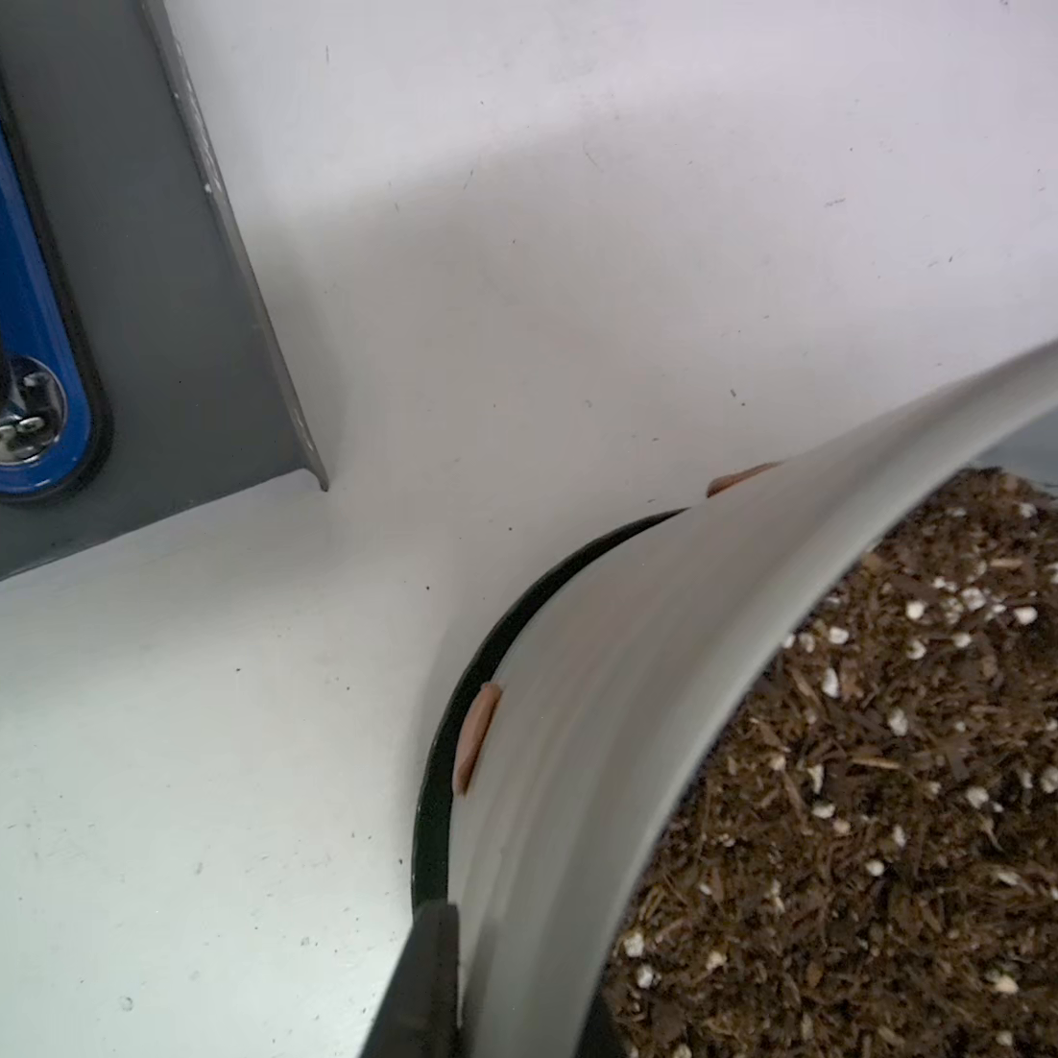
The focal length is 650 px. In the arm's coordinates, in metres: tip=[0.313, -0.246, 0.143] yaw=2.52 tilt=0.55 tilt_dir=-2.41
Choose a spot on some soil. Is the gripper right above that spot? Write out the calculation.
Soil: pixel (965, 925)
Going straight down, the gripper lands at: (497, 933)
Error right in the picture ≈ 0.095 m
Error up in the picture ≈ -0.012 m
Picture right, in the arm's axes = (cos(yaw), sin(yaw)) = (cos(2.52), sin(2.52)) = (-0.813, 0.582)
Picture up, in the arm's axes = (-sin(yaw), cos(yaw)) = (-0.582, -0.813)
Move = error right × picture right + error up × picture up = 0.095 × (-0.813, 0.582) + (-0.012) × (-0.582, -0.813) = (-0.070, 0.065) m
Goal = tip + move = (0.313, -0.246) + (-0.070, 0.065) = (0.243, -0.181) m
Length of the move = √((-0.070)² + 0.065²) = 0.096 m
Lined up (within 0.02 m)? 0.096 ≥ 0.02, so no
